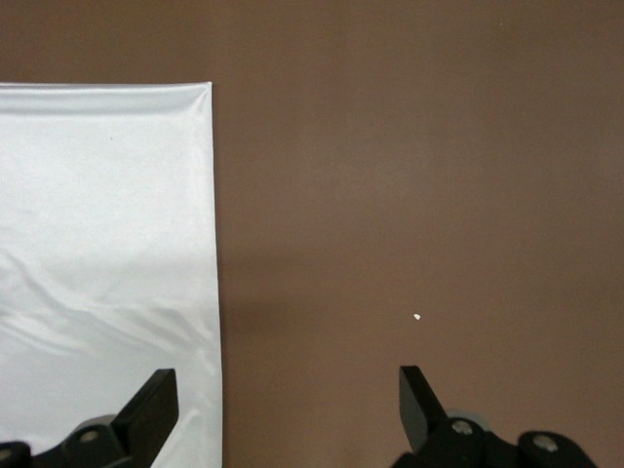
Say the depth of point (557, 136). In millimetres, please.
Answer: It's about 571mm away.
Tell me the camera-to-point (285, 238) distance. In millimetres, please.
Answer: I'd estimate 568mm.
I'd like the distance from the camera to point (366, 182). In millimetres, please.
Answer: Estimated at 567mm.
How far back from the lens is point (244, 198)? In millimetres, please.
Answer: The depth is 562mm.
